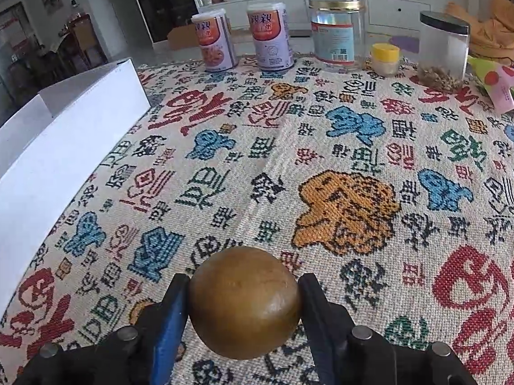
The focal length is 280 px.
| the brown fruit measured width | 43 mm |
| the brown fruit depth estimate | 92 mm |
| the jar at <337, 15> ↔ the brown fruit at <244, 303> distance | 425 mm |
